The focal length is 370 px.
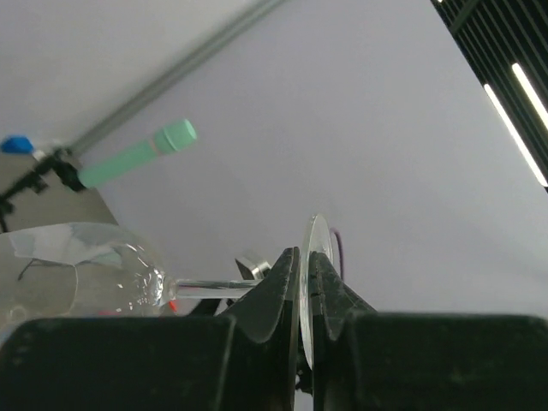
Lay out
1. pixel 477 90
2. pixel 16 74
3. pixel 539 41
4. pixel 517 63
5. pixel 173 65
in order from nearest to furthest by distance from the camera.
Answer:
1. pixel 16 74
2. pixel 477 90
3. pixel 173 65
4. pixel 539 41
5. pixel 517 63

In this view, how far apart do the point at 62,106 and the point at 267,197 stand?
0.49 m

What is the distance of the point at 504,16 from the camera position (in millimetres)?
2476

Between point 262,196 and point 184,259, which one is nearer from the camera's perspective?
point 262,196

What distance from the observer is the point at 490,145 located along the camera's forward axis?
2.620 ft

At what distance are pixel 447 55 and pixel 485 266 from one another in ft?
1.64

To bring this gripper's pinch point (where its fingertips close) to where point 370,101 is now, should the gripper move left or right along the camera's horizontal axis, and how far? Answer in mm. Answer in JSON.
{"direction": "right", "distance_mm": 215}

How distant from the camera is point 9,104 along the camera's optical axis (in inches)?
28.78

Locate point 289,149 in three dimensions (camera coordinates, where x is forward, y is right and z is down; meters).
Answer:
(0.904, 0.041, -0.136)

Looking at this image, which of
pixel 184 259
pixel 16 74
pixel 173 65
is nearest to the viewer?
pixel 16 74

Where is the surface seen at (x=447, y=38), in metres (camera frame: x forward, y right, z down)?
(0.795, 0.390, -0.375)

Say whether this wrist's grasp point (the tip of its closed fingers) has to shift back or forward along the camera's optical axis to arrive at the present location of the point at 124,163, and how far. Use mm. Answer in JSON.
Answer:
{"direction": "forward", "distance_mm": 486}

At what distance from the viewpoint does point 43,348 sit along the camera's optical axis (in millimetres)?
34

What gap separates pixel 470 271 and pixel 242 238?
564 mm

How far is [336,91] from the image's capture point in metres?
0.86

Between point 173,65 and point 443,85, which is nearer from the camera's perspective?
point 443,85

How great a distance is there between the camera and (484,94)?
79.0cm

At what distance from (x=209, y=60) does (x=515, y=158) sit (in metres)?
0.76

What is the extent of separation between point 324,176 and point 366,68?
27.0 cm

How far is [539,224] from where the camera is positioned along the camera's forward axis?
2.605ft

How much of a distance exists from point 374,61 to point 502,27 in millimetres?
2478

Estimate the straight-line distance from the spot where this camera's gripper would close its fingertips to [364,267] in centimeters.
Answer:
78.9

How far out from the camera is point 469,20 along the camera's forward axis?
2.82 meters

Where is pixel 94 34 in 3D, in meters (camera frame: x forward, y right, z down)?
(0.685, -0.316, -0.303)

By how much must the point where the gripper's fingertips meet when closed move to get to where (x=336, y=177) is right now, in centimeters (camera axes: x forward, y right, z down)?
(73.8, 14.0, -8.6)

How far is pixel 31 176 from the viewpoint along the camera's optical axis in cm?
62.6

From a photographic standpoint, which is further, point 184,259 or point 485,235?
point 184,259
